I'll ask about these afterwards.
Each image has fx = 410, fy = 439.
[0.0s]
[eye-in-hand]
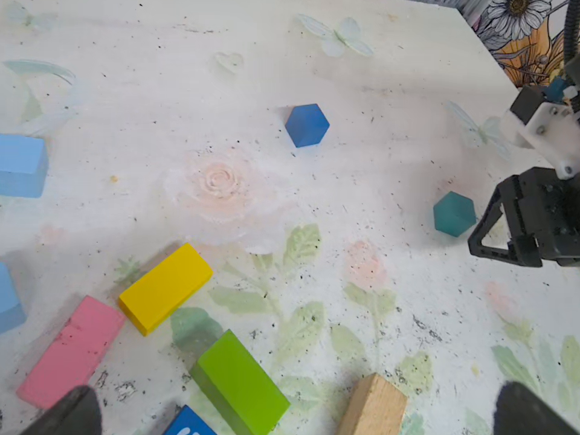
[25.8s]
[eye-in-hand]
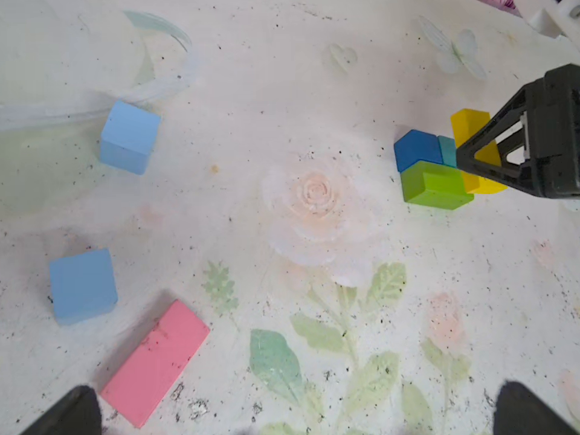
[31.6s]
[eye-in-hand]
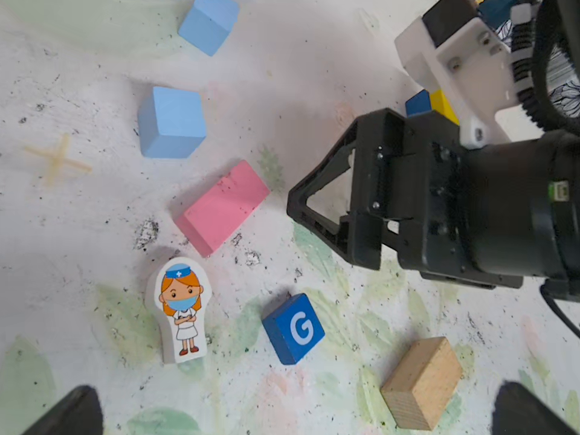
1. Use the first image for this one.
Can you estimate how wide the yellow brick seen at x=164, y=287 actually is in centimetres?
Maybe 3.1cm.
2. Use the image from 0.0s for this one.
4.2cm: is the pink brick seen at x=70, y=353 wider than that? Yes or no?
no
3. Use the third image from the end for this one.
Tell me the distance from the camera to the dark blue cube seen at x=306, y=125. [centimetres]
It's roughly 41.6cm from the lens.
